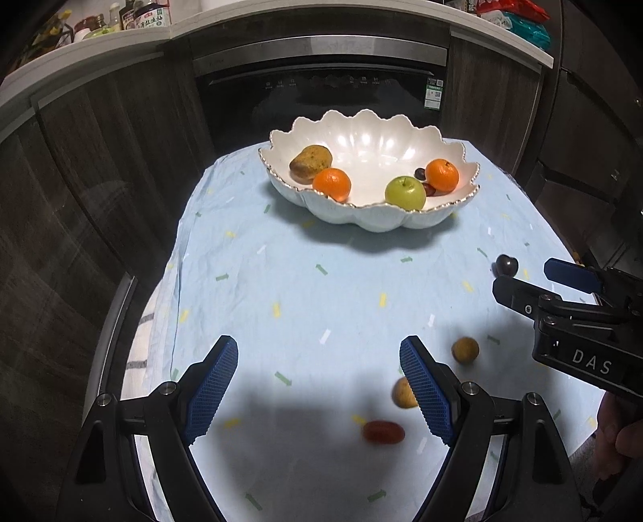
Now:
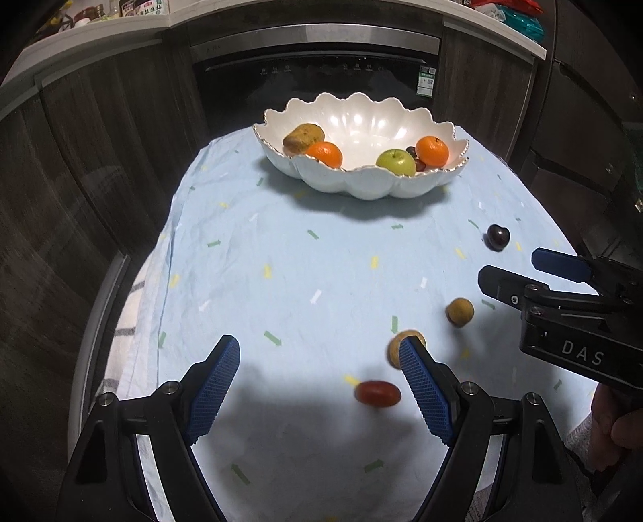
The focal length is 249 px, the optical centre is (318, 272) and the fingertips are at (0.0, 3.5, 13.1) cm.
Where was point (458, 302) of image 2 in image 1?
[464, 341]
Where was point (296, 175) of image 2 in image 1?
[304, 205]
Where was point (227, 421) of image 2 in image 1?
[241, 454]
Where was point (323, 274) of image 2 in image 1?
[332, 313]
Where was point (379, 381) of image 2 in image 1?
[385, 421]
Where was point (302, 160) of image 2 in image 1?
[310, 194]
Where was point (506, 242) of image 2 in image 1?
[514, 272]
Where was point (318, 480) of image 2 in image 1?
[325, 507]
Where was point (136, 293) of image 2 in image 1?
[146, 325]
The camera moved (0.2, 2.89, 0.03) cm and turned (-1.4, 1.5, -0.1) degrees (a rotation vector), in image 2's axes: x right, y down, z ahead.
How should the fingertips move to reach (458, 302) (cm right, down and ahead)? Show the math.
Same point in image 1: (464, 341)
Lens distortion: too large to triangulate
Estimated depth ≈ 17.7 cm
Right of the camera ≈ 11.3 cm
Down from the camera ≈ 2.4 cm
From the fingertips = (right, down, depth) - fingertips = (11.3, 2.4, 17.7) - (0.0, 3.5, 13.1) = (11.3, -1.1, 4.6) cm
If I closed now, would that point be between the fingertips? no
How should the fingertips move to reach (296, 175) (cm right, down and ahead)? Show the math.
Same point in image 1: (304, 205)
Lens distortion: too large to triangulate
Estimated depth ≈ 25.3 cm
Right of the camera ≈ -2.3 cm
Down from the camera ≈ -10.5 cm
From the fingertips = (right, down, depth) - fingertips = (-2.3, -10.5, 25.3) - (0.0, 3.5, 13.1) = (-2.3, -14.0, 12.2) cm
If I closed now, would that point be between the fingertips? no
